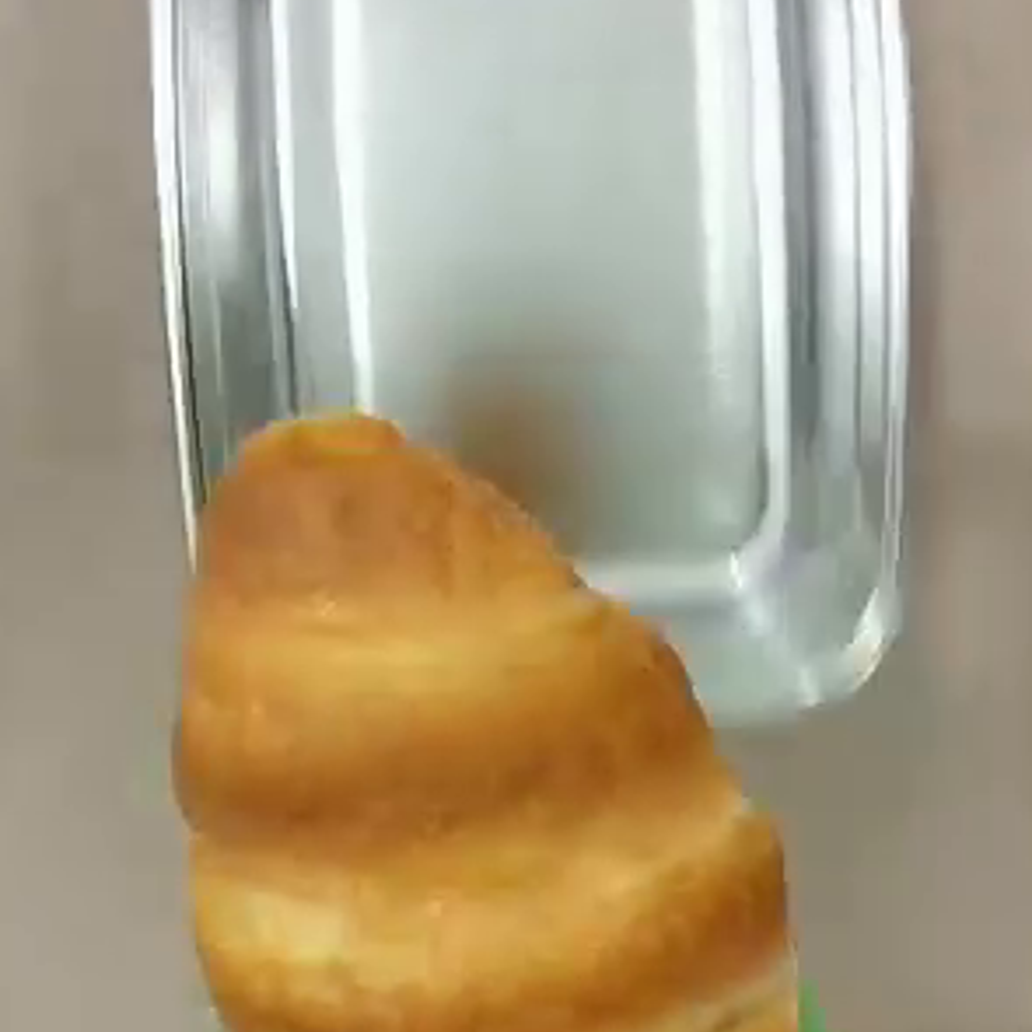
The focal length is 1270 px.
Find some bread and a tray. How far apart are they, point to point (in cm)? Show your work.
Bread: at (491, 925), depth ≈ 9.8 cm
Tray: at (529, 85), depth ≈ 24.5 cm
Difference in the image plane ≈ 14.2 cm
Depth difference = 24.5 − 9.8 = 14.7 cm
Straight-line distance = √(difference in the image plane² + depth difference²) = √(14.2² + 14.7²) = 20.4 cm
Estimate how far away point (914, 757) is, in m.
0.292
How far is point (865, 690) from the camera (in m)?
0.287
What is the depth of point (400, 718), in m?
0.098
